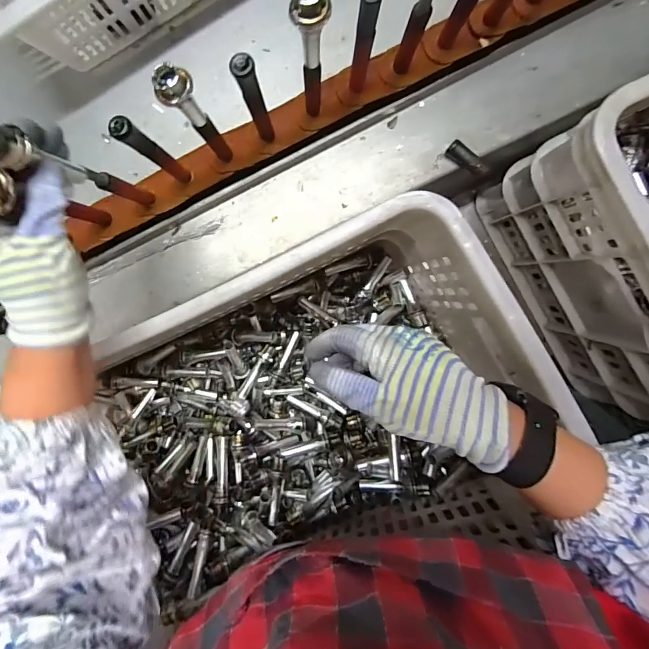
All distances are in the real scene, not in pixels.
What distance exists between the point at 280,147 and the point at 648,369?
443 millimetres

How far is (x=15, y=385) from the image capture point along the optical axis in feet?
0.837

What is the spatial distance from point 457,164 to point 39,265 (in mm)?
410

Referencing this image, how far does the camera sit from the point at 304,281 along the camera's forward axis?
1.781 ft

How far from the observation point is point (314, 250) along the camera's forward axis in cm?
34.5

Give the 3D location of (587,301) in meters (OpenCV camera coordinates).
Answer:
(0.293, -0.033, 0.496)

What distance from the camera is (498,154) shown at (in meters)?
0.541

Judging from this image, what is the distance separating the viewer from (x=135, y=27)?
0.409m

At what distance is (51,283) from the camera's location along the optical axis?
235mm

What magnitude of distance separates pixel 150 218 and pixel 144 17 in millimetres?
246

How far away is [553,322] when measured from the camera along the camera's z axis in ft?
2.001

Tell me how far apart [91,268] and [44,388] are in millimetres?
220

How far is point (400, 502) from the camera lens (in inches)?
21.31

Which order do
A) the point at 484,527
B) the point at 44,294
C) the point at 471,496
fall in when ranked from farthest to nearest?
1. the point at 471,496
2. the point at 484,527
3. the point at 44,294

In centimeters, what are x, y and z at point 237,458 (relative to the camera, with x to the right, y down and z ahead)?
(-12.4, 17.7, 56.9)

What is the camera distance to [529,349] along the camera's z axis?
34.6cm

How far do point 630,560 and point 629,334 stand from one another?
0.236 metres

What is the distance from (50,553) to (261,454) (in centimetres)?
31.5

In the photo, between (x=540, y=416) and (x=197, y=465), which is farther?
(x=197, y=465)

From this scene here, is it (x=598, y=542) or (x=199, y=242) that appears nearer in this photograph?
(x=598, y=542)

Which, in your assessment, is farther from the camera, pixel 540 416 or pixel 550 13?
pixel 550 13

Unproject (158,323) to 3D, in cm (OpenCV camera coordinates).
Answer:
(-15.1, -0.3, 34.5)

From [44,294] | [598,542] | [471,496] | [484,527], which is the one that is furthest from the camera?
[471,496]
